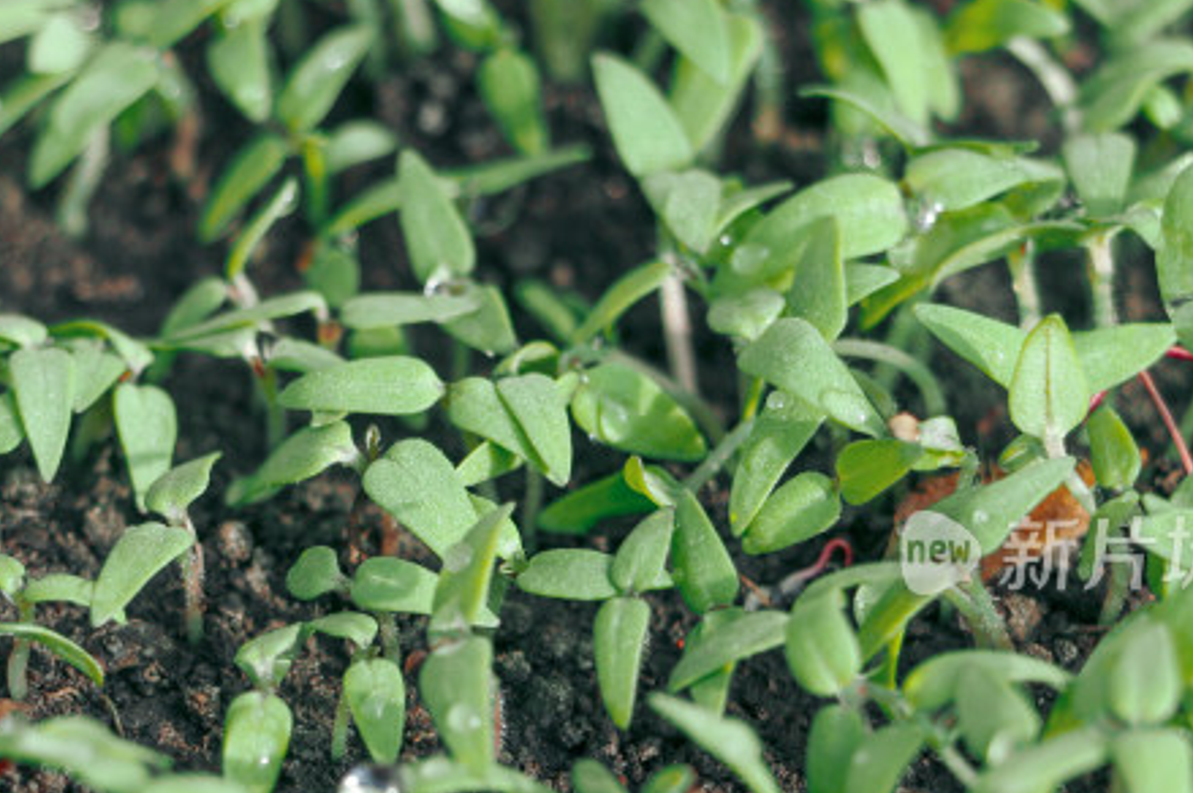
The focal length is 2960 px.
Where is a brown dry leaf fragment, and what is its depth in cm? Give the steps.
Location: (1031, 530)
Edges: (900, 503), (1085, 528)
Size in pixels = √((1085 - 900)² + (528 - 503)²) = 187 px
True size ≈ 1.8 cm
Depth = focal length · true size / size in pixels = 2960 · 1.8 / 187 = 28.5 cm
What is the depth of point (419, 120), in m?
0.333
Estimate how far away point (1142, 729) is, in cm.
23.7
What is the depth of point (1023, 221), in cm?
28.4
